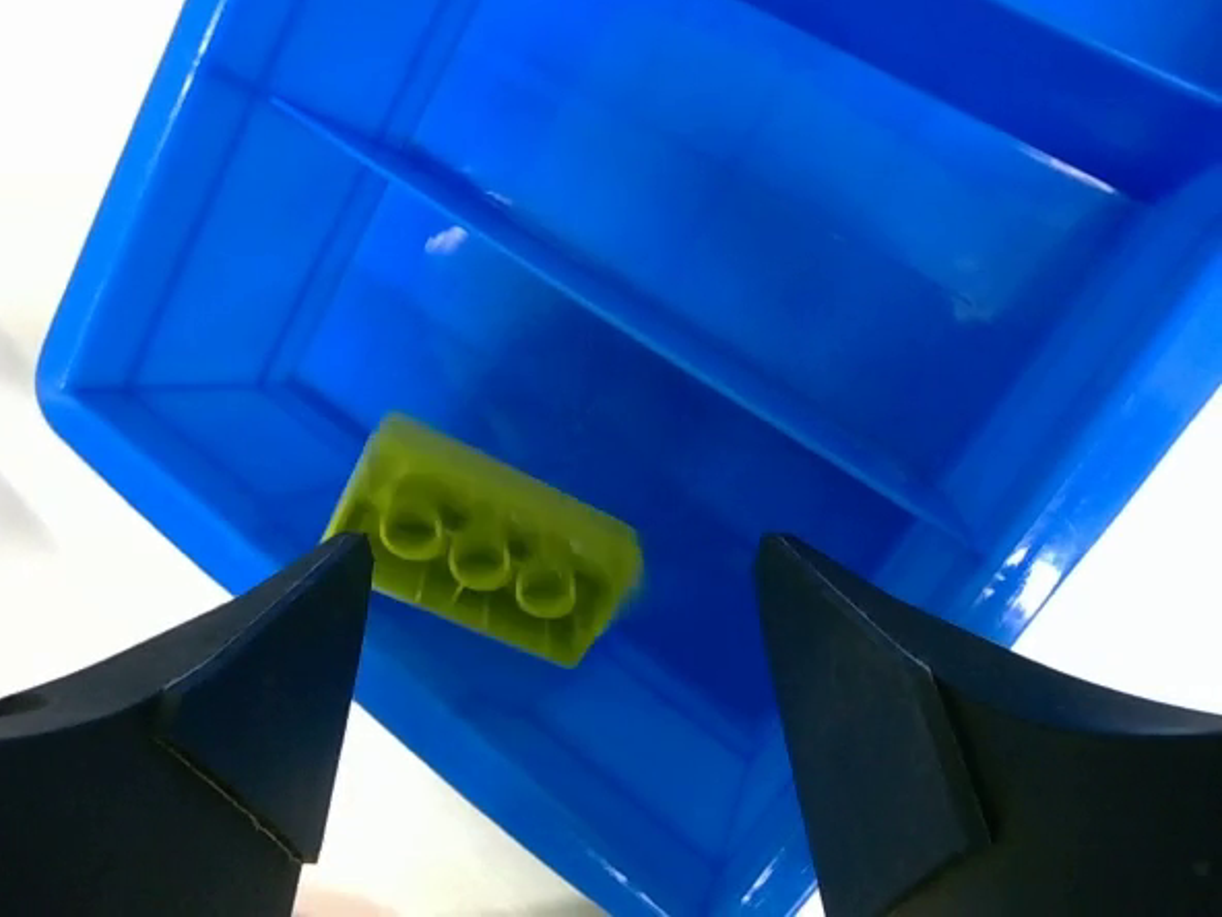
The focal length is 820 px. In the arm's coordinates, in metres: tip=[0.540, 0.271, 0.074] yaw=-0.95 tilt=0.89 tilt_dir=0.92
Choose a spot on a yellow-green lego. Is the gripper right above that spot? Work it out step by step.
Yellow-green lego: pixel (486, 546)
Going straight down, the gripper lands at: (561, 549)
Offset right in the image ~ -0.012 m
Offset up in the image ~ 0.000 m
Image right, in the arm's axes = (cos(yaw), sin(yaw)) = (cos(-0.95), sin(-0.95)) = (0.582, -0.813)
Image up, in the arm's axes = (-sin(yaw), cos(yaw)) = (0.813, 0.582)
Move = offset right * image right + offset up * image up = -0.012 * (0.582, -0.813) + 0.000 * (0.813, 0.582) = (-0.007, 0.010) m
New position = tip + move = (0.540, 0.271) + (-0.007, 0.010) = (0.533, 0.281) m
Length of the move = sqrt((-0.007)**2 + 0.010**2) = 0.012 m
Lined up (within 0.02 m)? 0.012 < 0.02, so yes
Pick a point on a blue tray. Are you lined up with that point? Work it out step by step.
Blue tray: pixel (806, 230)
Going straight down, the gripper lands at: (561, 549)
Offset right in the image ~ 0.038 m
Offset up in the image ~ 0.072 m
Image right, in the arm's axes = (cos(yaw), sin(yaw)) = (cos(-0.95), sin(-0.95)) = (0.582, -0.813)
Image up, in the arm's axes = (-sin(yaw), cos(yaw)) = (0.813, 0.582)
Move = offset right * image right + offset up * image up = 0.038 * (0.582, -0.813) + 0.072 * (0.813, 0.582) = (0.081, 0.011) m
New position = tip + move = (0.540, 0.271) + (0.081, 0.011) = (0.621, 0.282) m
Length of the move = sqrt(0.081**2 + 0.011**2) = 0.082 m
Lined up (within 0.02 m)? 0.082 >= 0.02, so no
